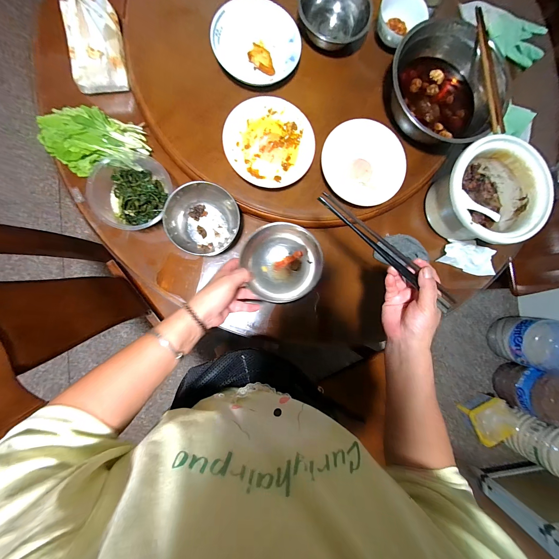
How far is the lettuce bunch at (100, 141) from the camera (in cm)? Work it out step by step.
Opposite edges: (38, 141), (147, 141)
Physical span ≈ 21.4 cm
Span in pixels = 147 − 38 = 109 px
Focal length ≈ 250 px
Distance = focal length × physical span ÷ span in pixels = 250 × 21.4 ÷ 109 = 49.1 cm
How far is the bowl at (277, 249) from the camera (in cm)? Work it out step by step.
Opposite edges: (239, 261), (323, 262)
Physical span ≈ 13.5 cm
Span in pixels = √((323 − 239)² + (262 − 261)²) = 84 px
Distance = focal length × physical span ÷ span in pixels = 250 × 13.5 ÷ 84 = 40.2 cm
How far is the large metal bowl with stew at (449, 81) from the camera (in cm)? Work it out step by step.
Opposite edges: (449, 18), (449, 143)
Physical span ≈ 26.5 cm
Span in pixels = 143 − 18 = 125 px
Distance = focal length × physical span ÷ span in pixels = 250 × 26.5 ÷ 125 = 53.0 cm
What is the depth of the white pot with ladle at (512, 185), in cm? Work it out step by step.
Opposite edges: (426, 194), (554, 193)
Physical span ≈ 27.8 cm
Span in pixels = √((554 − 426)² + (194 − 193)²) = 128 px
Distance = focal length × physical span ÷ span in pixels = 250 × 27.8 ÷ 128 = 54.3 cm
